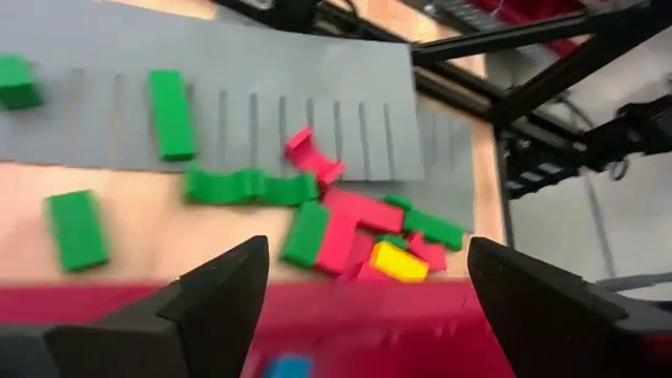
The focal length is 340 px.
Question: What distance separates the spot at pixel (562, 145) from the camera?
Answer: about 0.615 meters

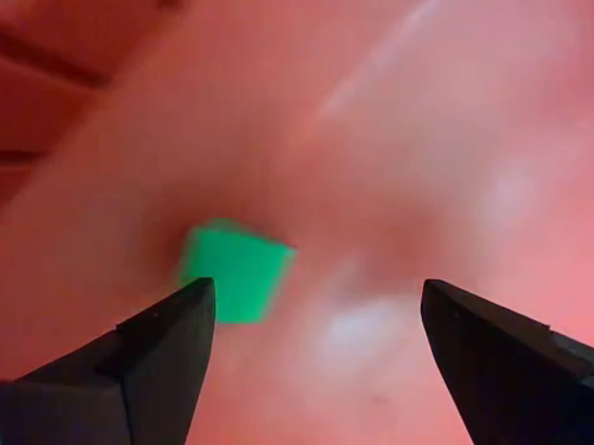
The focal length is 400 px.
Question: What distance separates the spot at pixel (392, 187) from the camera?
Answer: about 0.143 meters

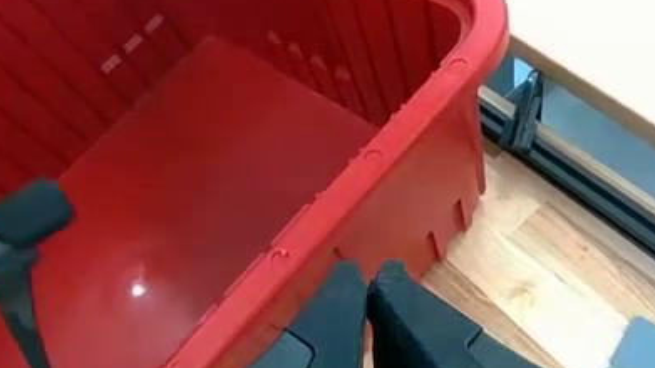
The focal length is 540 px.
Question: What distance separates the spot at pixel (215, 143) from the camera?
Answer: about 0.518 meters

